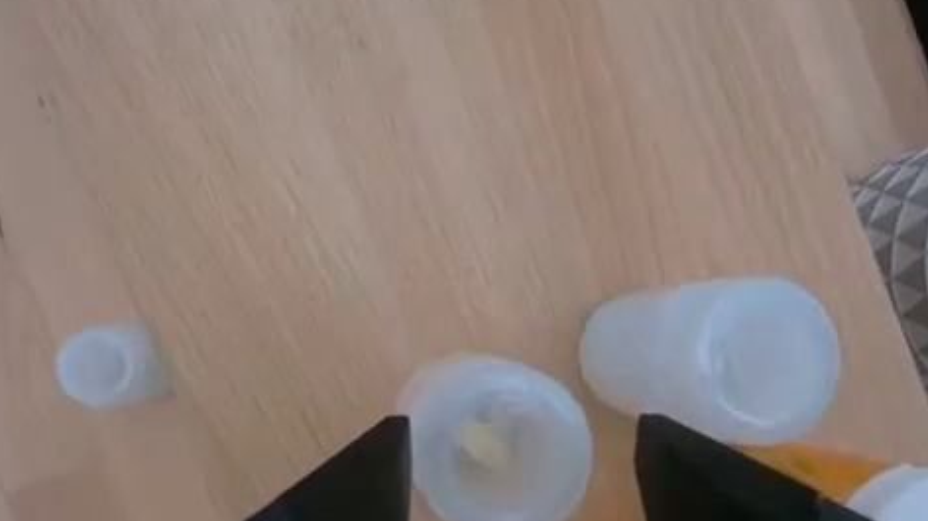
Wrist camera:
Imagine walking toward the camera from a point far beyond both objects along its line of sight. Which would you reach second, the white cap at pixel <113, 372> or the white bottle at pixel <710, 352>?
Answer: The white bottle
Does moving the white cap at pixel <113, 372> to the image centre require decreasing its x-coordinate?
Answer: No
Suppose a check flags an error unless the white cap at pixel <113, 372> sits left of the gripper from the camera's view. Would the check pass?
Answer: Yes
